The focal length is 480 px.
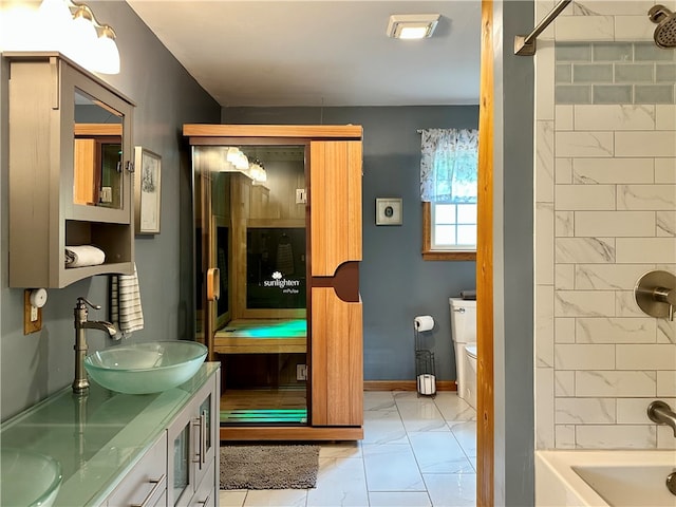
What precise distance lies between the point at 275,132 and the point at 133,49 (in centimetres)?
92

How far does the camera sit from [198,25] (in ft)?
8.27

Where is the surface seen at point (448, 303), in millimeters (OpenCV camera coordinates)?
(946, 430, 4141)

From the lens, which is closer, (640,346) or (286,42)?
(640,346)

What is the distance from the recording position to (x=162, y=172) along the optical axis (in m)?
2.72

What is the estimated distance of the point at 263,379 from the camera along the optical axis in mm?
3125

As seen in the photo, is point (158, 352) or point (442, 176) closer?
point (158, 352)

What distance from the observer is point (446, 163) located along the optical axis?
4.03 m

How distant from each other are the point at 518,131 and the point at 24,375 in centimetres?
170

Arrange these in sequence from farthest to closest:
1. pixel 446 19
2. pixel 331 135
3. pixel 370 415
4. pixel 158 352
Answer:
pixel 370 415
pixel 331 135
pixel 446 19
pixel 158 352

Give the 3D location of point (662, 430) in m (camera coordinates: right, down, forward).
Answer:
(0.96, 0.52, 1.43)

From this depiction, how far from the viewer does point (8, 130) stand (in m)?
1.45

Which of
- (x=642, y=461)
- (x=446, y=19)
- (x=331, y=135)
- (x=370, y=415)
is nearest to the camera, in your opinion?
(x=642, y=461)

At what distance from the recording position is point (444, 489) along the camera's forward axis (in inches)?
98.7

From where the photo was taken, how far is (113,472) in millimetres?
1101

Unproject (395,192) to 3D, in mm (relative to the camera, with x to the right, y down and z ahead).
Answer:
(492, -519, 4129)

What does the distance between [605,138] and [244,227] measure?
2.15 m

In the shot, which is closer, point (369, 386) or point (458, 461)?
point (458, 461)

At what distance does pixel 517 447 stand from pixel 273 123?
11.0 ft

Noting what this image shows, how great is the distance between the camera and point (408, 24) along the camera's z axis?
248cm

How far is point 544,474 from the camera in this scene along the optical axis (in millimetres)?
1380

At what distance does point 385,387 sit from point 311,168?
2.09 metres

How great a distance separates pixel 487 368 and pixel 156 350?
1320mm
